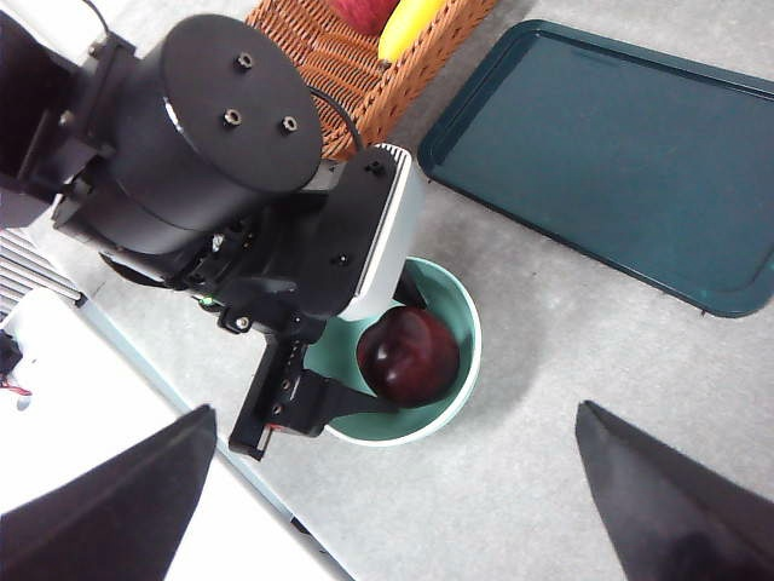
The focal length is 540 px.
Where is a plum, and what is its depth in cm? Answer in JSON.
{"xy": [409, 356], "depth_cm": 31.7}
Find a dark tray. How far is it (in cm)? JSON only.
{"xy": [605, 157], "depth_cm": 38.6}
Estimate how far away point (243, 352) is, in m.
0.431
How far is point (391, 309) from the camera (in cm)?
33.6
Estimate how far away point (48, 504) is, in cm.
8.1
